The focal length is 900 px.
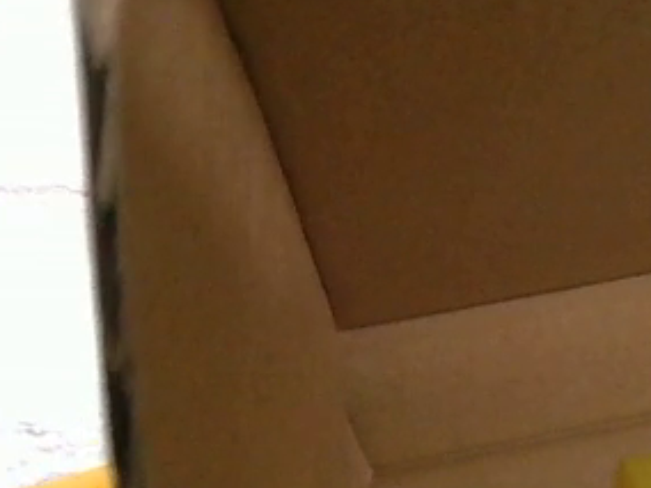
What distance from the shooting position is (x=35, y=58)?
41.3cm

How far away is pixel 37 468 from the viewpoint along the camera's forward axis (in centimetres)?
23.4

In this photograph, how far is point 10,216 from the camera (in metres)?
0.320

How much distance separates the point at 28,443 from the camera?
0.240 meters

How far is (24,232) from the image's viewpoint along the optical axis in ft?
1.023
